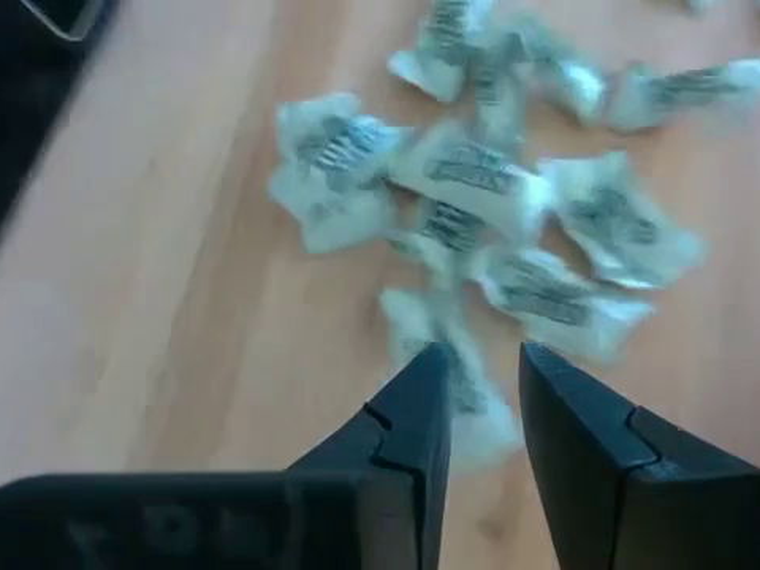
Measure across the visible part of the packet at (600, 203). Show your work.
Physical size ≈ 5.4 cm
Edge pixels: (563, 159), (669, 283)
Size in the image = √((669 − 563)² + (283 − 159)²) = 163 px
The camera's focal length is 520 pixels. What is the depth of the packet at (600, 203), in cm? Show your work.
Depth = focal length × physical size / size in the image = 520 × 5.4 / 163 = 17.2 cm
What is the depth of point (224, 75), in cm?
19.5
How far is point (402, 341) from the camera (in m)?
0.156
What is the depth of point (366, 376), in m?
0.157
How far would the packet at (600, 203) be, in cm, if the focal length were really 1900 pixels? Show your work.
Depth = focal length × physical size / size in the image = 1900 × 5.4 / 163 = 62.9 cm
